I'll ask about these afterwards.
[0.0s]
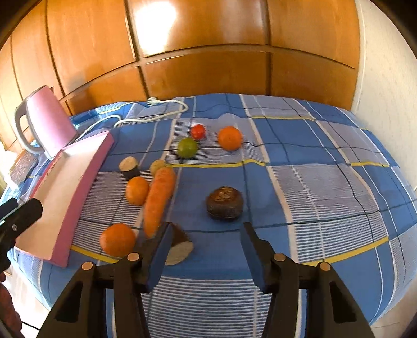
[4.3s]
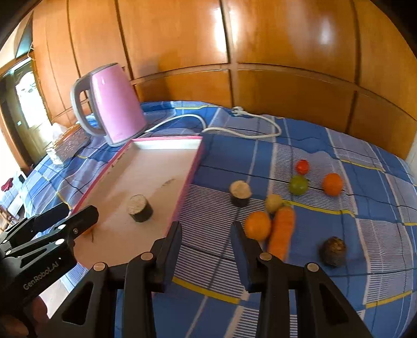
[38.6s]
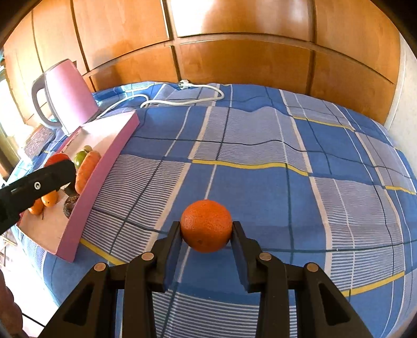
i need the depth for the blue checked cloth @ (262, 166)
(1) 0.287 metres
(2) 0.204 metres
2
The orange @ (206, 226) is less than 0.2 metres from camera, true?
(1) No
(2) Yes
2
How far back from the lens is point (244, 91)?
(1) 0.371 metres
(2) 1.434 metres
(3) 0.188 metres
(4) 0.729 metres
1
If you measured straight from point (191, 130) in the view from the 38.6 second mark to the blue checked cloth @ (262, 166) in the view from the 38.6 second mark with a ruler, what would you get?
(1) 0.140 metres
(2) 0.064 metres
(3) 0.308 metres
1
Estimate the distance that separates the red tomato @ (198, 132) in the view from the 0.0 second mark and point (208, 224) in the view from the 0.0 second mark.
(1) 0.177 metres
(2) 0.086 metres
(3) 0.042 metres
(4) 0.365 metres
1
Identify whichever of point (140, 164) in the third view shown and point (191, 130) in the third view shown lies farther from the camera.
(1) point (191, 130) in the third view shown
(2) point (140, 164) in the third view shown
1
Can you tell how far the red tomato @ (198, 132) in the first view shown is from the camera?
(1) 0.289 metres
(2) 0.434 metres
1
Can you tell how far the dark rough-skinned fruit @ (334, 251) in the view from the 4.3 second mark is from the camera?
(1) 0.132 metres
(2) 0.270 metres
1
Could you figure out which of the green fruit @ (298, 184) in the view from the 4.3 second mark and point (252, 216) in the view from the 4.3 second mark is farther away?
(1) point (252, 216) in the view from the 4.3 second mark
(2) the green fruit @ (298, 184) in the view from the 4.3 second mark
2
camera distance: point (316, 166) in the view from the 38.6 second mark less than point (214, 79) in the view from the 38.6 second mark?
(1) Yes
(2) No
1
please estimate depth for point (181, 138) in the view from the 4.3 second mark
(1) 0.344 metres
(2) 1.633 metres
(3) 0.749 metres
1
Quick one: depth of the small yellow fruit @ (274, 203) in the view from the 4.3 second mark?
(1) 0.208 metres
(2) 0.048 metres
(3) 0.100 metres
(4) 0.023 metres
1
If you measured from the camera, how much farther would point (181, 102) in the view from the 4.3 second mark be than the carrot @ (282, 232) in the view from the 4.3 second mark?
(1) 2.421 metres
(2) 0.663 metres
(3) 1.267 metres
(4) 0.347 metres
4
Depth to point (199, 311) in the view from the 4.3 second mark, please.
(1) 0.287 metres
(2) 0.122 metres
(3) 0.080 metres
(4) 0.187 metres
2
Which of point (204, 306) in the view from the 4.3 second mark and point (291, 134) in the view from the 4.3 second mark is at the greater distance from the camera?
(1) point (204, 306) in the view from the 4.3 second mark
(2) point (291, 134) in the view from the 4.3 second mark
2
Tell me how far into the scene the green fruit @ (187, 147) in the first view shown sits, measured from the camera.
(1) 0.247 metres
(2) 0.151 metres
1
